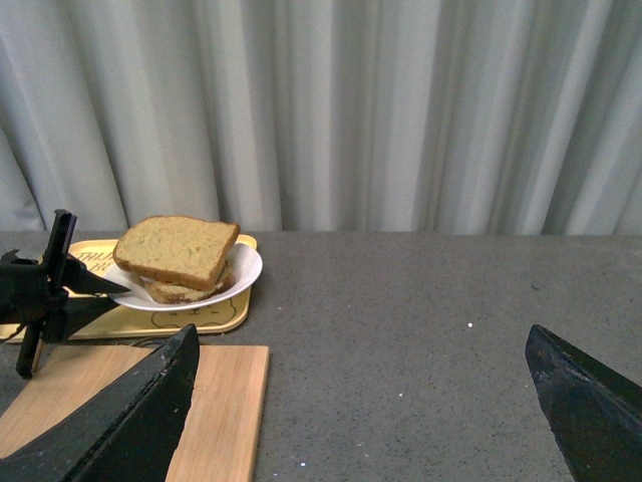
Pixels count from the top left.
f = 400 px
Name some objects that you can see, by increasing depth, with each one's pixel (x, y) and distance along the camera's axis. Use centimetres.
1. wooden cutting board: [219, 441], 33.5 cm
2. sandwich: [178, 259], 47.8 cm
3. yellow tray: [121, 321], 49.2 cm
4. gray curtain: [465, 116], 63.4 cm

